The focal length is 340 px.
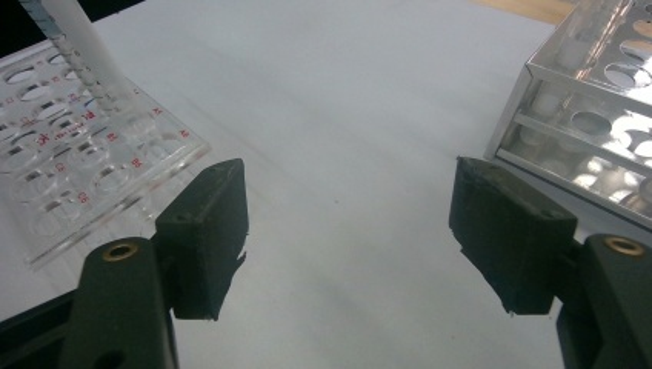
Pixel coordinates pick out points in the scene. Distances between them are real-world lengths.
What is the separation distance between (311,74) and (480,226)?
0.236 metres

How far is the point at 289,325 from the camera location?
16.8 cm

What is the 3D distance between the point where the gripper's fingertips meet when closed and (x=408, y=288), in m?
0.086

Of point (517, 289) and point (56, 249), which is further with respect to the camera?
point (56, 249)

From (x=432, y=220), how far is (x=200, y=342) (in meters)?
0.142

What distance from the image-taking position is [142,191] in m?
0.134

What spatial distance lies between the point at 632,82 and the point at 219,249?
0.629 feet

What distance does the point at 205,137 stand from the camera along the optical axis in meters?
0.253

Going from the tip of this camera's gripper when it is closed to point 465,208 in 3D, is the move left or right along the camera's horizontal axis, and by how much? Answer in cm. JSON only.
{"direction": "right", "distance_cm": 3.1}

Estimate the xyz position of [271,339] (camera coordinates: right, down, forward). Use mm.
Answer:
(-27, 77, 165)

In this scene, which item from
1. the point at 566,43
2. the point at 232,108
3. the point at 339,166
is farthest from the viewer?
the point at 232,108

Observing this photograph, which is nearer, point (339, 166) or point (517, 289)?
point (517, 289)

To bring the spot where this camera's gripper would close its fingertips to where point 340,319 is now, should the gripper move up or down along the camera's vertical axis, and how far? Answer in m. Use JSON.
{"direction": "down", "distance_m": 0.061}

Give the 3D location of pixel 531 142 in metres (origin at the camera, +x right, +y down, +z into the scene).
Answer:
(0.122, -0.025, 0.198)

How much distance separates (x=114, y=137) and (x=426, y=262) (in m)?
0.169

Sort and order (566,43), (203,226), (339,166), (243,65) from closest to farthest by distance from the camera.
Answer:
(203,226) < (566,43) < (339,166) < (243,65)

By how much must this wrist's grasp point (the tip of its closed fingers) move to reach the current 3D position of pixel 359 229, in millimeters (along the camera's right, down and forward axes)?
(11, 20, 86)

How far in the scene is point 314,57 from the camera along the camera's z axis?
30.8 cm

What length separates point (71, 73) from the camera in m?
0.192

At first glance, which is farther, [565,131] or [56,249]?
[565,131]

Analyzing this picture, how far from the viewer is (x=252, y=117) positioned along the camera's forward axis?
0.263 meters

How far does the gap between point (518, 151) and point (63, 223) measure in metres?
0.237

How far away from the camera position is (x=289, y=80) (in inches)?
11.39

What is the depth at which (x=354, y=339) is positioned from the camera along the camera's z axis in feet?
0.532

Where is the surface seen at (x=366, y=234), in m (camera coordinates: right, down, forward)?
(0.024, 0.029, 0.196)

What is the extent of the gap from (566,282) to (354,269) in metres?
0.122

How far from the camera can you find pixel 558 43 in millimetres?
176
